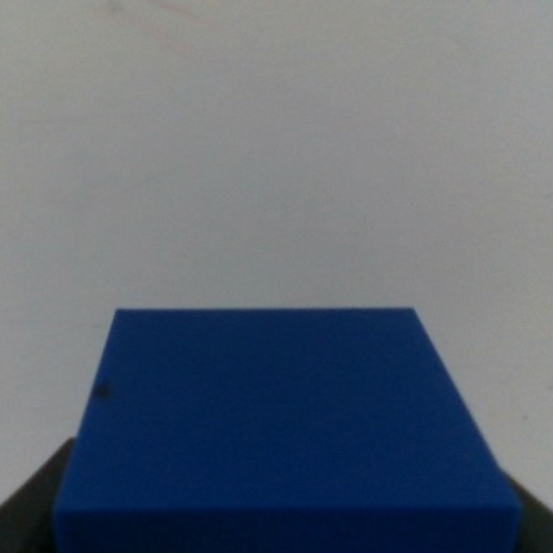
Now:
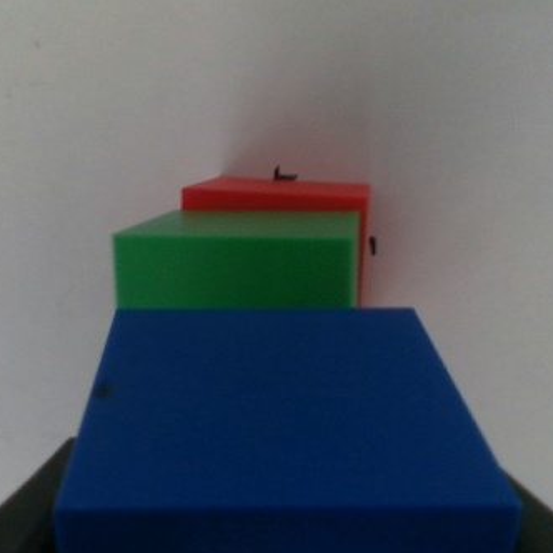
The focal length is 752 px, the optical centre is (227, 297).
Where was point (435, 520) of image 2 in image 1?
on the gripper
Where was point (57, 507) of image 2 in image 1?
on the gripper
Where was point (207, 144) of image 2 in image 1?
out of view
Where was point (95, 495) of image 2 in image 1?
on the gripper
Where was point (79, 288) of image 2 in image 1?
out of view
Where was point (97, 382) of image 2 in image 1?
on the gripper
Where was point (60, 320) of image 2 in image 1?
out of view
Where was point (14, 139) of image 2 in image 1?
out of view
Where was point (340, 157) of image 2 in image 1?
out of view
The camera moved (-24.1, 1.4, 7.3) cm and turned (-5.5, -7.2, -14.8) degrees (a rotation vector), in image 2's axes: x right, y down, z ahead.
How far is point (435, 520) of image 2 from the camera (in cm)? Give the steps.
Match in image 1: it moves with the camera, so can't triangulate
Depth by eye ~ 8.9 cm
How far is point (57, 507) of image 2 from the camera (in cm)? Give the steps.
Match in image 1: it moves with the camera, so can't triangulate
Depth by eye ~ 8.6 cm
